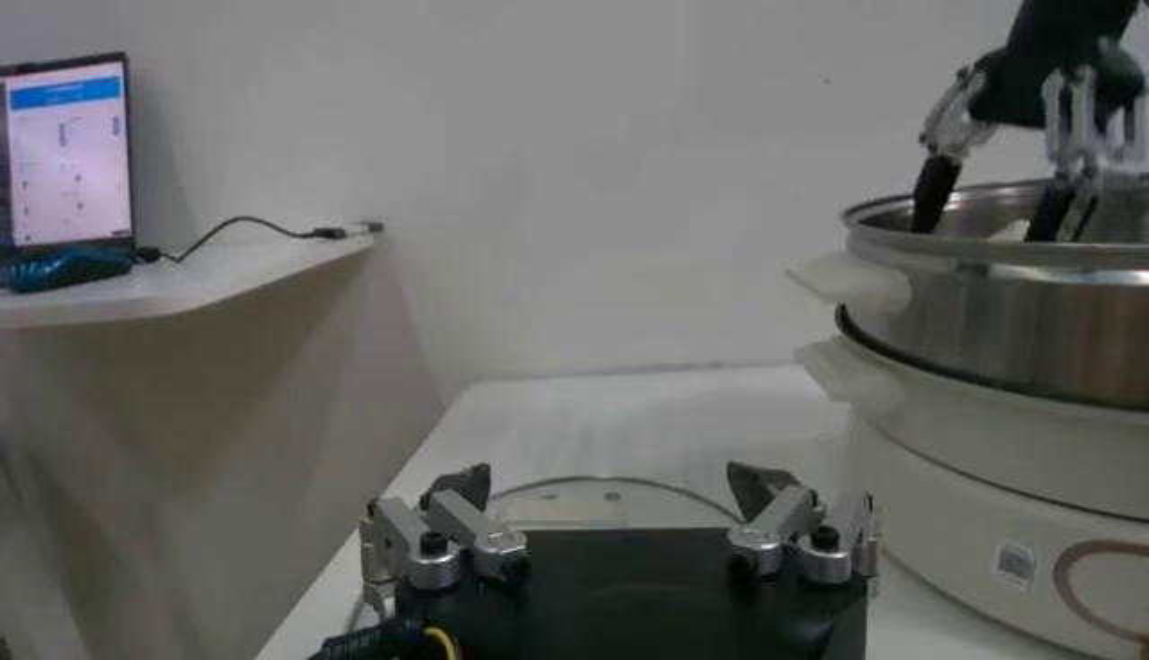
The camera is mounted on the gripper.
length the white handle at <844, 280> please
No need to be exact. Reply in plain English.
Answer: Probably 8 cm.
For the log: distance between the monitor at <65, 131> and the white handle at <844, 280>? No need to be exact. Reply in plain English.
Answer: The distance is about 93 cm.
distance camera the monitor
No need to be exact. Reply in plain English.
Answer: It's 74 cm away.
